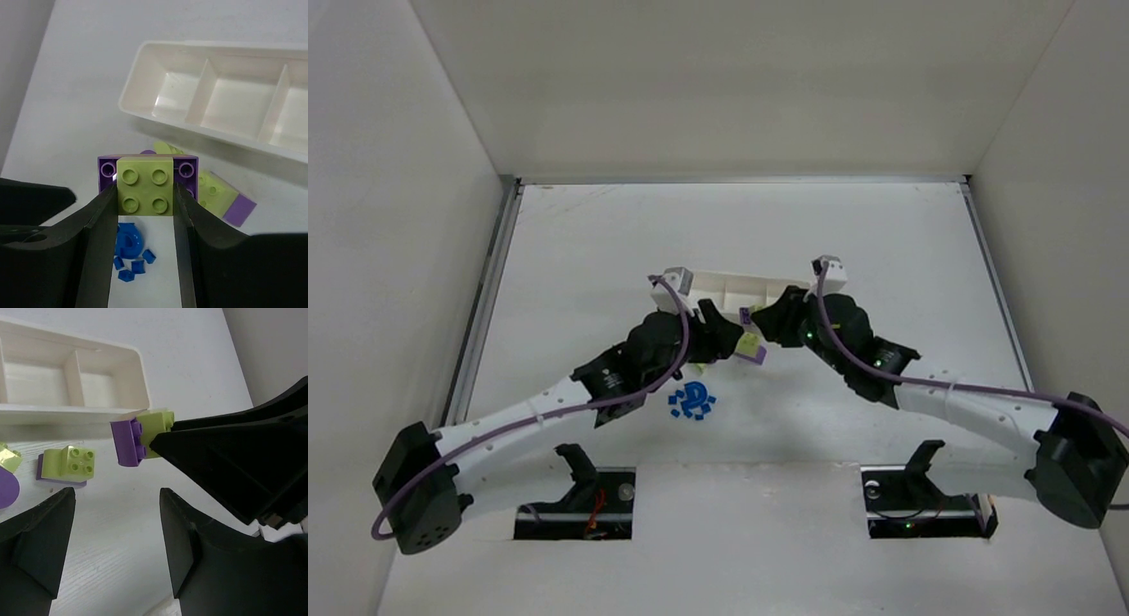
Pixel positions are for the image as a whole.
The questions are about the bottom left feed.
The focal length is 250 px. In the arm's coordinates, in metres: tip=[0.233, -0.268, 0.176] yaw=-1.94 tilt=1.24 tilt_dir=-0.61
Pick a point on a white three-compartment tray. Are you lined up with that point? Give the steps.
White three-compartment tray: at (135, 362)
Where the gripper would land if it went straight down: (39, 514)
Error right in the image ≈ 0.094 m
Error up in the image ≈ 0.206 m
Image right, in the arm's axes = (cos(yaw), sin(yaw)) = (cos(-1.94), sin(-1.94)) = (-0.361, -0.933)
Image up, in the arm's axes = (-sin(yaw), cos(yaw)) = (0.933, -0.361)
Move = error right × image right + error up × image up = 0.094 × (-0.361, -0.933) + 0.206 × (0.933, -0.361) = (0.158, -0.162) m
New position = tip + move = (0.233, -0.268) + (0.158, -0.162) = (0.391, -0.430) m
Length of the move = √(0.158² + (-0.162)²) = 0.226 m
Lined up (within 0.02 m)? 0.226 ≥ 0.02, so no
